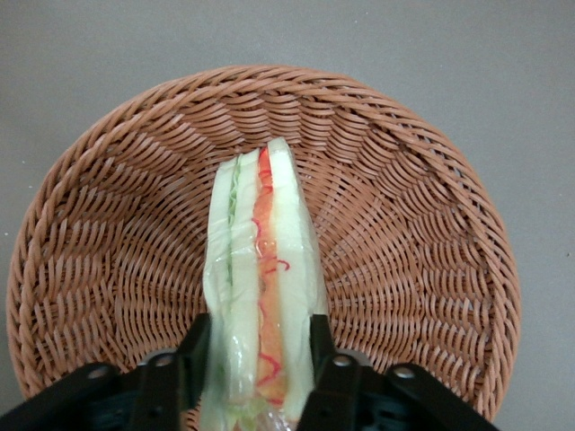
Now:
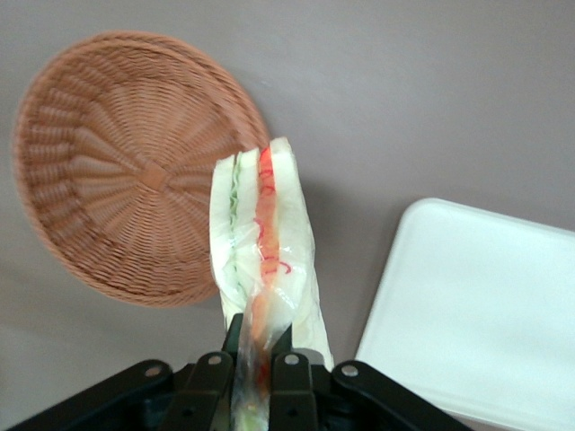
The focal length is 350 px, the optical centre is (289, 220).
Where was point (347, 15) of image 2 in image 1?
out of view
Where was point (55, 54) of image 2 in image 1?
[187, 51]
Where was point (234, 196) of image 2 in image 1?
moved
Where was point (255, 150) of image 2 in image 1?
moved
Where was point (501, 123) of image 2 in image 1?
out of view
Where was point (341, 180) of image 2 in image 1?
[525, 404]
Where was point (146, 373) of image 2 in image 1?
on the gripper
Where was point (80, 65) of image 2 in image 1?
[253, 101]
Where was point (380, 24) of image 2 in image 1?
out of view
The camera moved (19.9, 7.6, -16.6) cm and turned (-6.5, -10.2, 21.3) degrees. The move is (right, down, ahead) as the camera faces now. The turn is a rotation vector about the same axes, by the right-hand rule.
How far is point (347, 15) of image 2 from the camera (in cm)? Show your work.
In image 1: out of view, so can't triangulate
Depth ≈ 35.9 cm
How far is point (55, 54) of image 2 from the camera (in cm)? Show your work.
In image 1: (187, 51)
Lens distortion: small
Without the rotation = (187, 51) rotated by (6.5, 10.2, -21.3) degrees = (186, 49)
Parallax in x = 186 - 55 = 131 px
Pixels from centre = 186 - 289 = -103 px
Depth = (focal length * move right - pixels from centre * move ahead) / parallax = (350 * 19.9 - (-103) * (-16.6)) / 131 = (6965 - 1709.8) / 131 = 5255.2 / 131 = 40.1 cm
